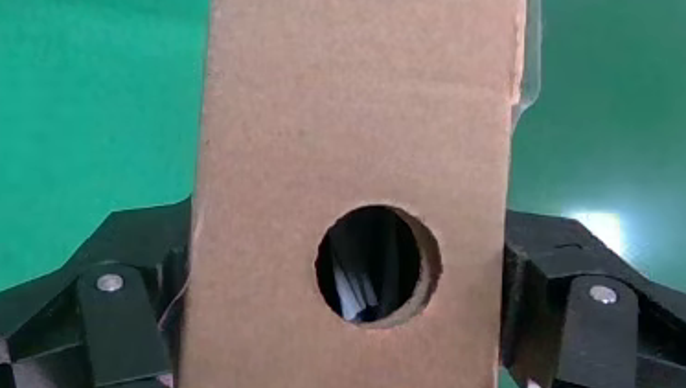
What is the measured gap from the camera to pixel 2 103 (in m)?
0.557

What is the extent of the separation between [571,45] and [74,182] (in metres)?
0.485

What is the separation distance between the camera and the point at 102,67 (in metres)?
0.593

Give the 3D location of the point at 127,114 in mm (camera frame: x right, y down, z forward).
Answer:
(-164, -60, 596)

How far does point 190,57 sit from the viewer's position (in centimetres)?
62.0

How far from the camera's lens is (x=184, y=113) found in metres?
0.612

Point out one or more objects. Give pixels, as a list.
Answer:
- cardboard box (357, 81)

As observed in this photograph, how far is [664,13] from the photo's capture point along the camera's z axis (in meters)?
0.837

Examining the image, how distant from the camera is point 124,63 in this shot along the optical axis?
601mm

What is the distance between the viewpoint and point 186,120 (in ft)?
2.007

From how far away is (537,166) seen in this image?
74.8 centimetres

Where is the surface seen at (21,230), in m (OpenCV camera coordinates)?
(-0.227, 0.026, 0.551)
